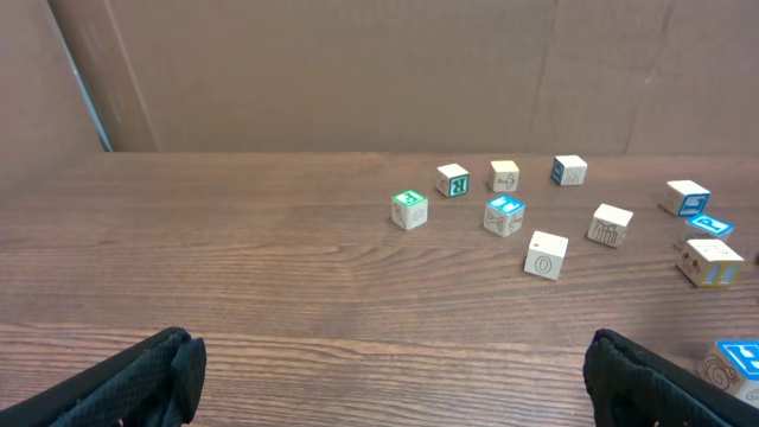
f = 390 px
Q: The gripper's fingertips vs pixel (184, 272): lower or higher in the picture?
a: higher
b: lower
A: b
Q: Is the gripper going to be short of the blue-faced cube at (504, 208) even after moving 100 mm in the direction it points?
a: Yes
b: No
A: a
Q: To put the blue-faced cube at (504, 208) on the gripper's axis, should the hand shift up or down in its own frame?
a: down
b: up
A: a
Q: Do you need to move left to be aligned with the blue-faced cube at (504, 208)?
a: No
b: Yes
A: a
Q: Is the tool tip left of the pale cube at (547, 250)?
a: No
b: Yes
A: b
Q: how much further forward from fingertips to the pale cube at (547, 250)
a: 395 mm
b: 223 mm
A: b
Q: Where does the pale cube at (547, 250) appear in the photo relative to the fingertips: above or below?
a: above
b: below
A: a
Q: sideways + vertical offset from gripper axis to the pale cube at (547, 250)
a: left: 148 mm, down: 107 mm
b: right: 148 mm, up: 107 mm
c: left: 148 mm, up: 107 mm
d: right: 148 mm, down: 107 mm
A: d
